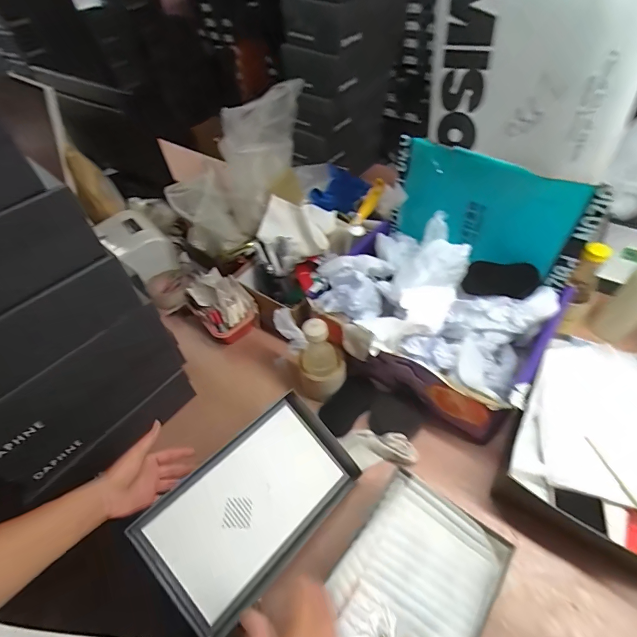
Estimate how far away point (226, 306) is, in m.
0.798
